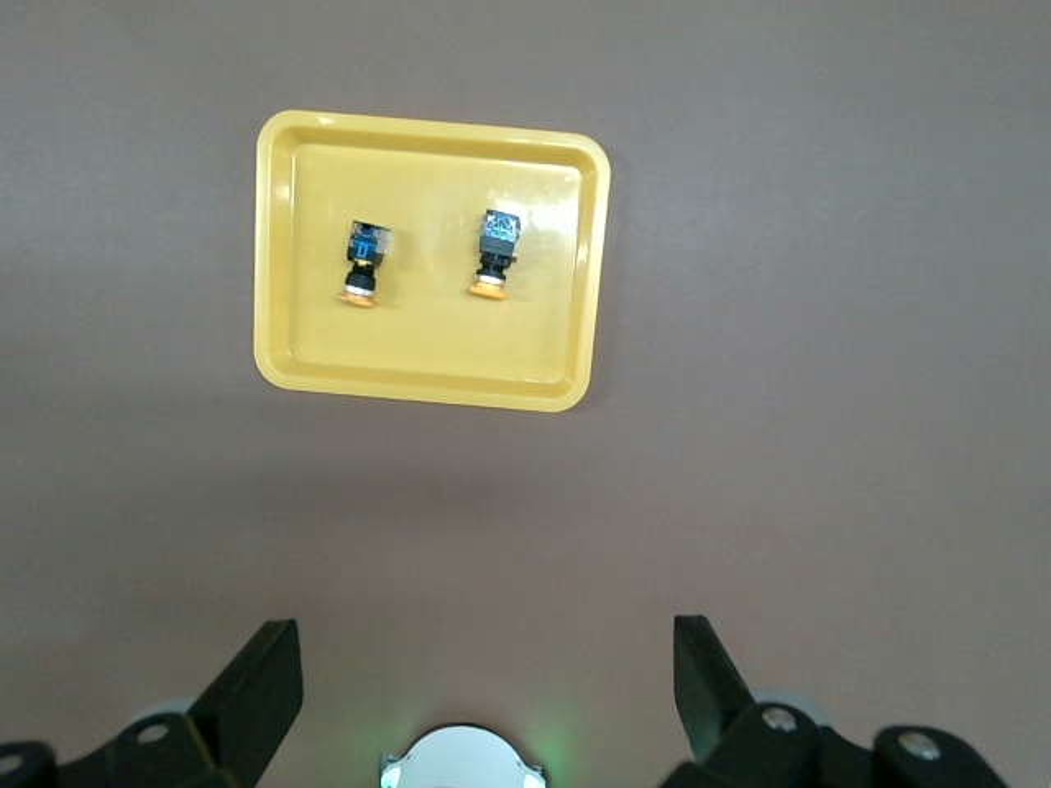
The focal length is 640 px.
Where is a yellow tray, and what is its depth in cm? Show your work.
Pixel: (436, 343)
Edges: (256, 246), (598, 275)
Apparent span = sqrt((598 - 256)^2 + (275 - 246)^2) = 343 px
Physical span ≈ 33.1 cm
Depth = focal length * physical span / apparent span = 640 * 33.1 / 343 = 61.8 cm
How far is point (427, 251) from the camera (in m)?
0.634
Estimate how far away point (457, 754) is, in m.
0.689
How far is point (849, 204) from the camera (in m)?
0.616
